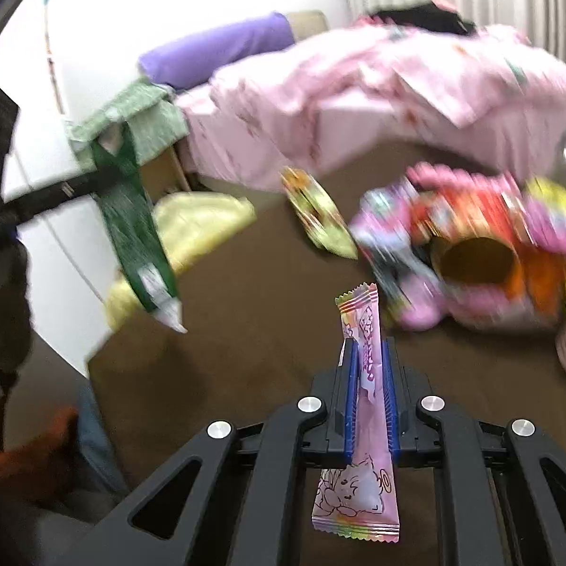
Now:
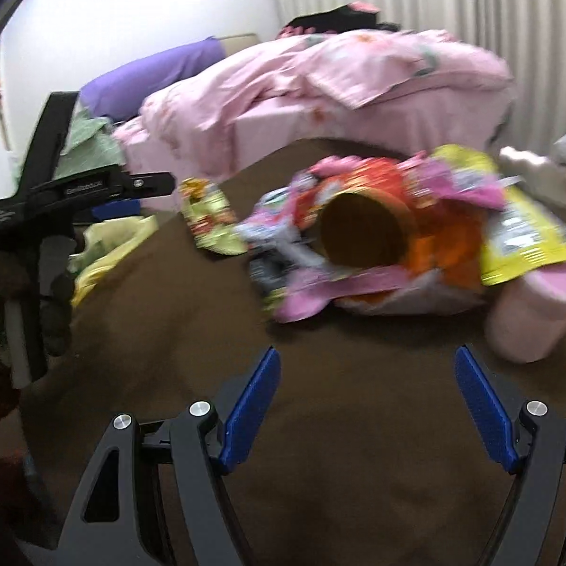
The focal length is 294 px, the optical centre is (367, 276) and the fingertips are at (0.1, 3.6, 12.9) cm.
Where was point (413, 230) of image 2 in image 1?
[514, 263]
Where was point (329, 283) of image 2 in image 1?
[445, 299]
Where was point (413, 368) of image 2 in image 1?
[502, 374]
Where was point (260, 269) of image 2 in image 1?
[380, 276]
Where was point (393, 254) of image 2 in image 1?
[499, 283]
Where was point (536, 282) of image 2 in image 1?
out of view
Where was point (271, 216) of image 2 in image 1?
[384, 225]
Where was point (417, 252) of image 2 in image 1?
[514, 280]
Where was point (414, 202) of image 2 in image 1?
[516, 236]
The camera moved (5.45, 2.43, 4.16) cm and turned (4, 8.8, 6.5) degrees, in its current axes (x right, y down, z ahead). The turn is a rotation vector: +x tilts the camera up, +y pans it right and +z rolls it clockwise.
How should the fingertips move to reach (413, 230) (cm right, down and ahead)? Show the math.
Match in image 1: (514, 263)
Lens distortion: too large to triangulate
Estimated depth ≈ 17.9 cm
Right of the camera = (x - centre x) × depth / focal length = (413 - 367) × 17.9 / 294 = 2.8 cm
Down from the camera = (y - centre y) × depth / focal length = (230 - 276) × 17.9 / 294 = -2.8 cm
From the fingertips = (right, down, depth) - fingertips = (2.8, -2.8, 17.9) - (0.1, 3.6, 12.9) = (2.7, -6.4, 5.0) cm
Would closing now pinch that exact spot? no
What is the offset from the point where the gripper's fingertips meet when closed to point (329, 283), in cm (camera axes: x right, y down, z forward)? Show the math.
Match in image 1: (445, 299)
Lens distortion: small
With the camera's turn undone = (445, 299) rotated by (-4, -8.8, -6.5) degrees = (402, 313)
Parallax in x = 402 - 329 = 73 px
Pixels from centre = 402 - 367 = 35 px
Depth = (focal length × move right - pixels from centre × move ahead) / parallax = (294 × 5.45 - 35 × 4.16) / 73 = (1602.3 - 145.6) / 73 = 1456.7 / 73 = 20.0 cm
Right of the camera = (x - centre x) × depth / focal length = (329 - 367) × 20.0 / 294 = -2.6 cm
Down from the camera = (y - centre y) × depth / focal length = (283 - 276) × 20.0 / 294 = 0.5 cm
From the fingertips = (right, down, depth) - fingertips = (-2.6, 0.5, 20.0) - (0.1, 3.6, 12.9) = (-2.7, -3.1, 7.1) cm
Would closing now pinch that exact spot? no
